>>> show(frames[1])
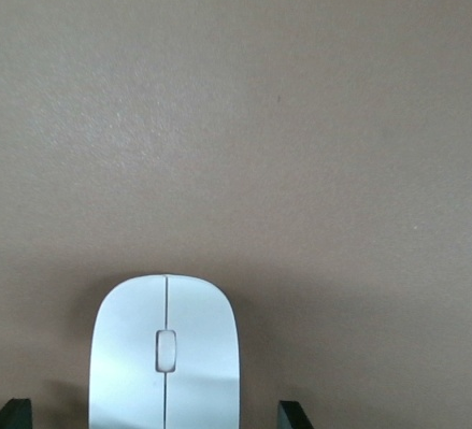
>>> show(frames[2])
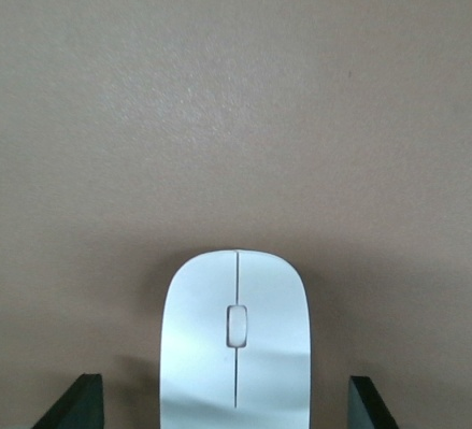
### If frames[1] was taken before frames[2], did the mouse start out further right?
no

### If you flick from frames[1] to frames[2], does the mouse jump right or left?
right

